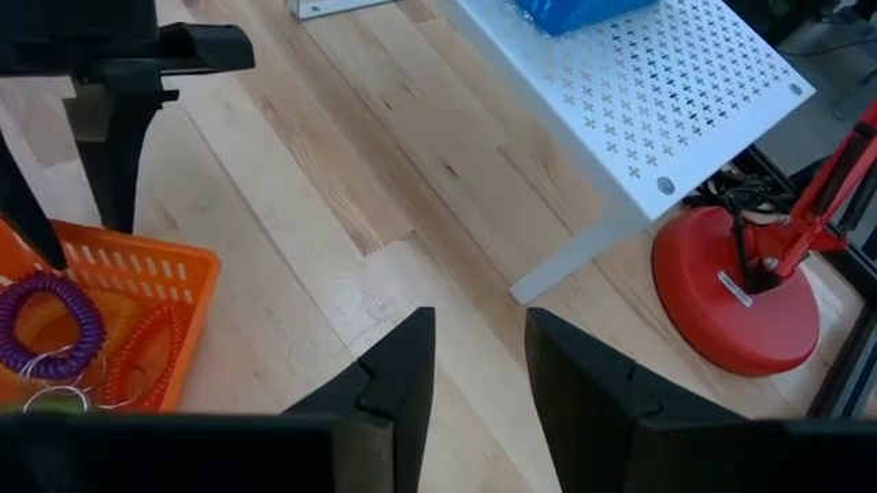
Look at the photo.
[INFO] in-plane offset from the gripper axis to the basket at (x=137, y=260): 159 millimeters left, 26 millimeters down.
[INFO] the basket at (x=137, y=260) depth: 217 millimeters.
